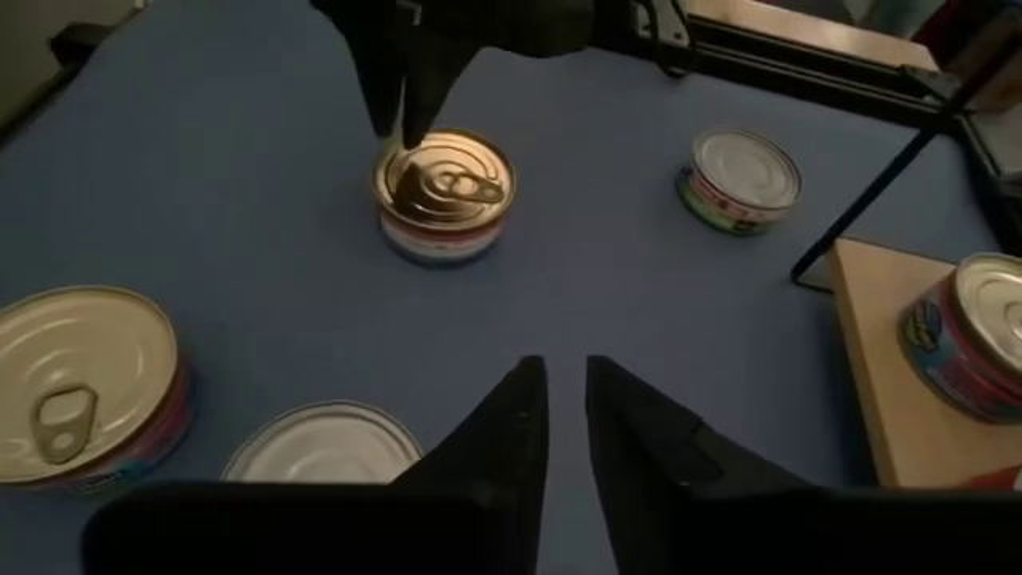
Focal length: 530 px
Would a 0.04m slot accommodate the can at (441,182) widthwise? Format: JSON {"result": false}
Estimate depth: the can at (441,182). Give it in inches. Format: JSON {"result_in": 12.3}
